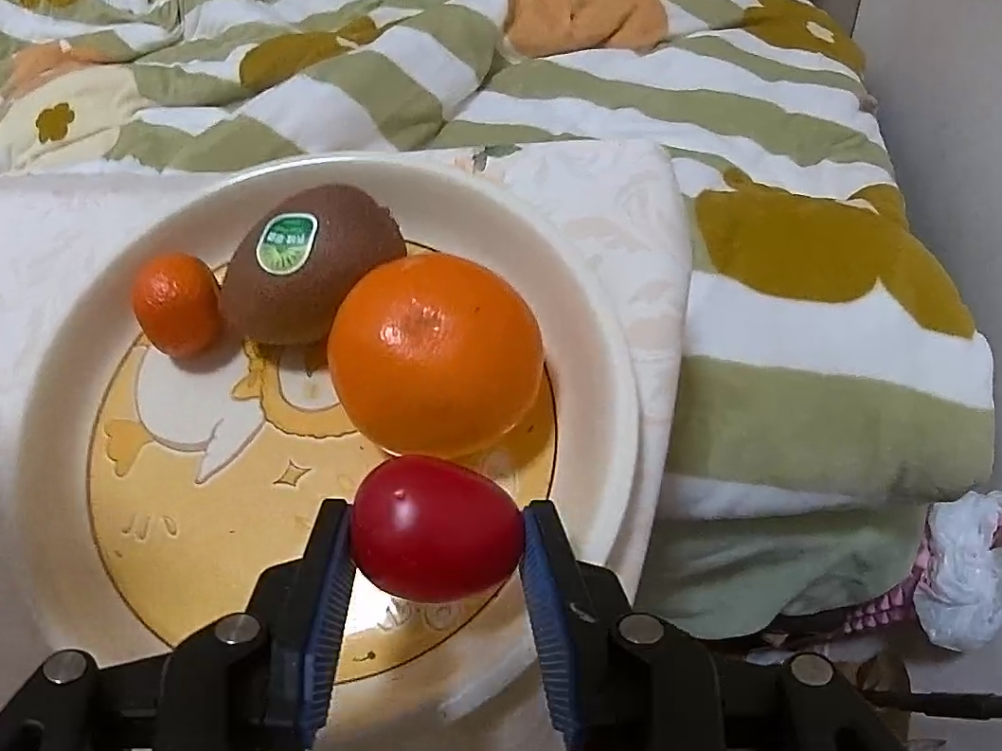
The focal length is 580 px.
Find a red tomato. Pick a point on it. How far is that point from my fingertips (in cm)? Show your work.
Where the fingertips would meet: pixel (437, 533), depth ≈ 12.9 cm
Red tomato: pixel (434, 531), depth ≈ 10.5 cm
Forward = object depth - fingertip depth = 10.5 - 12.9 = -2.4 cm
Right of the fingertips ≈ -0.1 cm
Down from the fingertips ≈ -0.7 cm
Total distance = √(forward² + right² + down²) = √((-2.4)² + (-0.1)² + (-0.7)²) = 2.5 cm
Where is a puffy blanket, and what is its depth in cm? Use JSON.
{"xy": [834, 382], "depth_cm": 29.0}
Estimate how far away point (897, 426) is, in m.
0.27
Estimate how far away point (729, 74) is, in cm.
54.9
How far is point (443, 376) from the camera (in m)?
0.14
